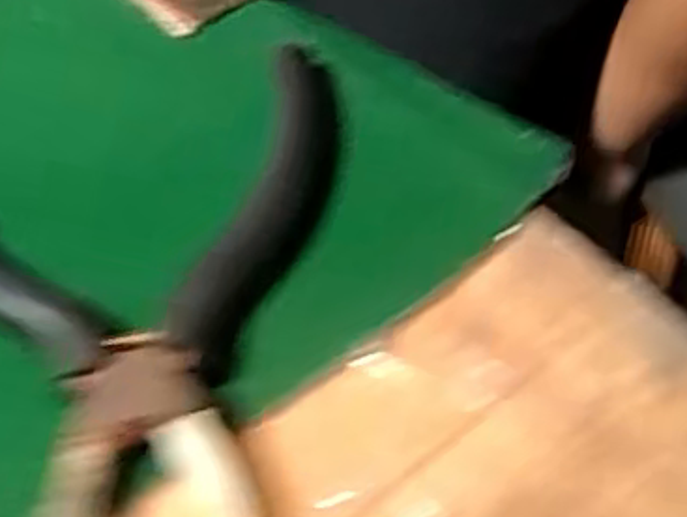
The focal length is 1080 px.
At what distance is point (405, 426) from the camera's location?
0.219 metres

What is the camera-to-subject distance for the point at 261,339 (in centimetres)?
23.0

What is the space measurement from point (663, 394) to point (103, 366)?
0.372ft

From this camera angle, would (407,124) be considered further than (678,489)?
Yes

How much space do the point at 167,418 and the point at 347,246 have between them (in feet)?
0.209

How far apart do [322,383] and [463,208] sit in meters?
0.056

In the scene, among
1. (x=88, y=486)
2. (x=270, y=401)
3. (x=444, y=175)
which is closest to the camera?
(x=88, y=486)

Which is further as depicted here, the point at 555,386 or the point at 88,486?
the point at 555,386

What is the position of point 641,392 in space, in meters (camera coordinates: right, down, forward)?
(0.062, 0.028, 0.222)

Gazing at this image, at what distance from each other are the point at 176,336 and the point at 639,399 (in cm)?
9.5

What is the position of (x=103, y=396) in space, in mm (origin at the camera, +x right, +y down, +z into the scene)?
(-46, 26, 209)

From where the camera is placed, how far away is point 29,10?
29.7 centimetres

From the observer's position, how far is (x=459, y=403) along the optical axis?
22.1 cm

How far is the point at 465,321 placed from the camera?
23.4 centimetres

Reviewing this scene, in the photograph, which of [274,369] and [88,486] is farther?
[274,369]

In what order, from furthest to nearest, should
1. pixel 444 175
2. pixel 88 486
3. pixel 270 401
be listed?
pixel 444 175 → pixel 270 401 → pixel 88 486

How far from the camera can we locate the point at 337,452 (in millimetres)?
216

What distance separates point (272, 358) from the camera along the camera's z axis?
0.227 m

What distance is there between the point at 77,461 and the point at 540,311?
10.1 centimetres

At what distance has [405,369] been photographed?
226 millimetres

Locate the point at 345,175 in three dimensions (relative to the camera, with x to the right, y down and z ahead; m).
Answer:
(0.001, -0.020, 0.260)

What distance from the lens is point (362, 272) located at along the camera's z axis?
242 mm
